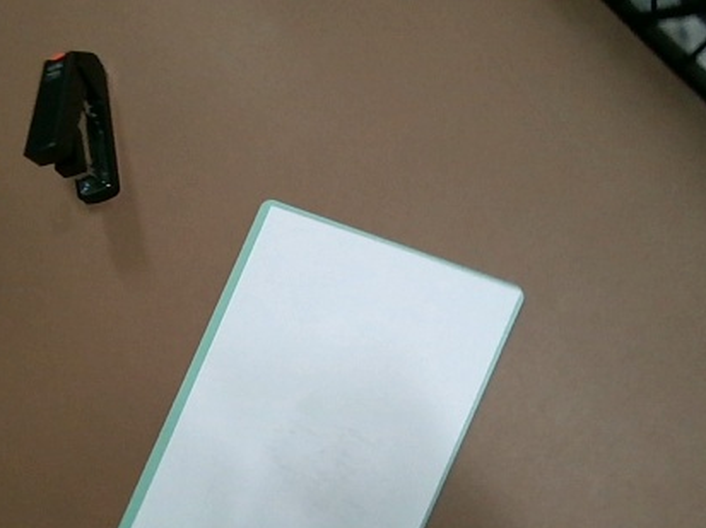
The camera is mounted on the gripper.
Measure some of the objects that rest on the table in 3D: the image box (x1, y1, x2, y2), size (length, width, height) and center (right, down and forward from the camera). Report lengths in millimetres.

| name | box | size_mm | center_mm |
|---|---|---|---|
| black stapler | [24, 51, 120, 203] | [128, 36, 88] | [-239, -127, 569] |

